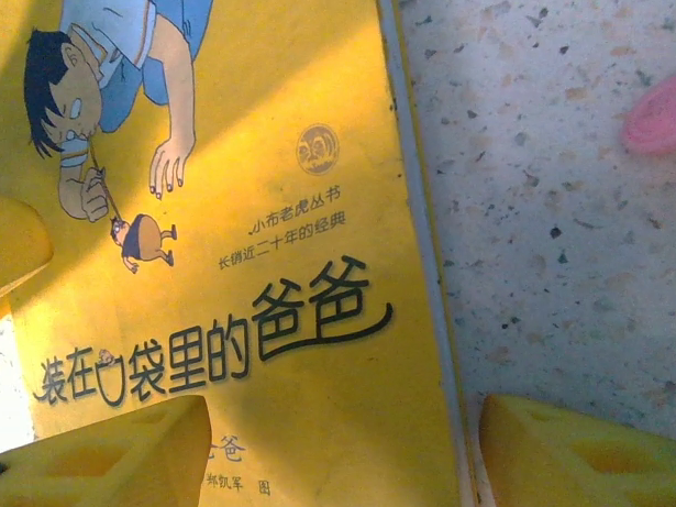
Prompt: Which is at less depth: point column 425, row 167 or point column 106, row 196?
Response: Point column 425, row 167

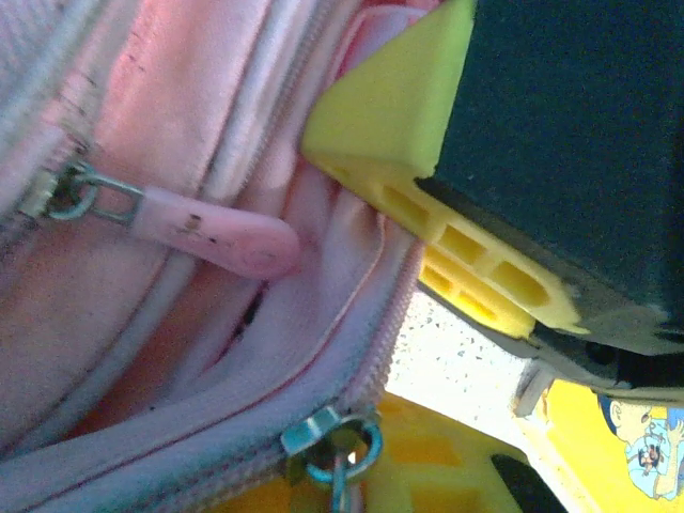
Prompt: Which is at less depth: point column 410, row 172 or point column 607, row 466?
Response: Point column 410, row 172

